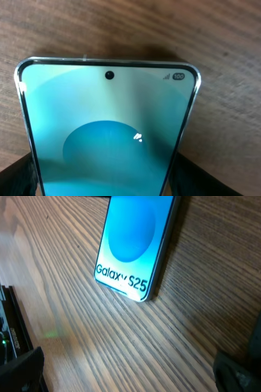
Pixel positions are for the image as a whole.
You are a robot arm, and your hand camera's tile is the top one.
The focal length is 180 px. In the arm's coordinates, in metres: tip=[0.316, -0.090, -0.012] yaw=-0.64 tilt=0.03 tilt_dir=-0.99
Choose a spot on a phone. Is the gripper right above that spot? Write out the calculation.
Phone: at (106, 136)
Going straight down, the gripper lands at: (104, 160)
Offset right in the image ≈ 0.001 m
Offset up in the image ≈ 0.023 m
Image right, in the arm's axes = (cos(yaw), sin(yaw)) = (cos(-0.64), sin(-0.64)) = (0.802, -0.597)
Image up, in the arm's axes = (-sin(yaw), cos(yaw)) = (0.597, 0.802)
Move = offset right × image right + offset up × image up = 0.001 × (0.802, -0.597) + 0.023 × (0.597, 0.802) = (0.015, 0.018) m
Goal = tip + move = (0.316, -0.090) + (0.015, 0.018) = (0.331, -0.072) m
Distance to move = √(0.015² + 0.018²) = 0.023 m
Lined up (within 0.02 m)? 0.023 ≥ 0.02, so no
